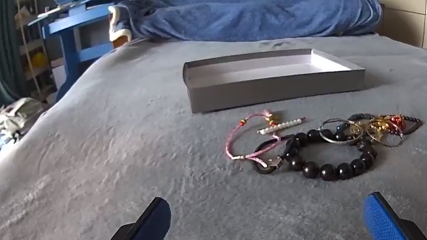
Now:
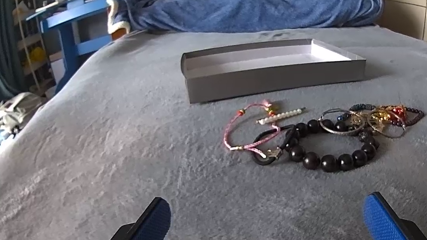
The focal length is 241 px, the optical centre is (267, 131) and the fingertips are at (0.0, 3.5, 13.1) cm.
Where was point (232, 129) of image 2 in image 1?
[233, 139]
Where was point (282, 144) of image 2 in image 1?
[282, 154]
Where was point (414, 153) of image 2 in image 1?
[412, 162]
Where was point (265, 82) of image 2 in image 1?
[266, 92]
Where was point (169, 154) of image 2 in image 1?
[172, 163]
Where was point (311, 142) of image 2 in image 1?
[310, 151]
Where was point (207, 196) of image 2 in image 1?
[210, 204]
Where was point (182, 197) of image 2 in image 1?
[186, 205]
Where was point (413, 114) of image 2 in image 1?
[411, 123]
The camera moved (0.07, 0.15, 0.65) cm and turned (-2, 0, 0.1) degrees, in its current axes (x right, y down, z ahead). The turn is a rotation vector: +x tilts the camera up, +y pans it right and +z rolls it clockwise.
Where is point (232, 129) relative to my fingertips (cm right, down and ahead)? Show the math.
Match in image 1: (233, 139)
Lens distortion: small
Corrected for the turn = (233, 139) rotated by (2, 0, -0.1) degrees = (233, 131)
Disparity in y = 131 - 129 = 2 px, too small to triangulate
Depth ~ 25.5 cm
Right of the camera = (x - centre x) * depth / focal length = (232 - 267) * 25.5 / 241 = -3.7 cm
Down from the camera = (y - centre y) * depth / focal length = (129 - 131) * 25.5 / 241 = -0.2 cm
From the fingertips = (right, down, depth) - fingertips = (-3.7, -0.2, 25.5) - (0.0, 3.5, 13.1) = (-3.7, -3.7, 12.4) cm
If I closed now, would that point be between the fingertips? no
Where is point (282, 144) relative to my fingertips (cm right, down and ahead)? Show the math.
Match in image 1: (282, 154)
Lens distortion: small
Corrected for the turn = (282, 154) rotated by (2, 0, -0.1) degrees = (282, 146)
Disparity in y = 146 - 144 = 2 px, too small to triangulate
Depth ~ 21.2 cm
Right of the camera = (x - centre x) * depth / focal length = (282 - 267) * 21.2 / 241 = 1.3 cm
Down from the camera = (y - centre y) * depth / focal length = (144 - 131) * 21.2 / 241 = 1.1 cm
From the fingertips = (right, down, depth) - fingertips = (1.3, 1.1, 21.2) - (0.0, 3.5, 13.1) = (1.3, -2.4, 8.1) cm
If I closed now, would that point be between the fingertips? no
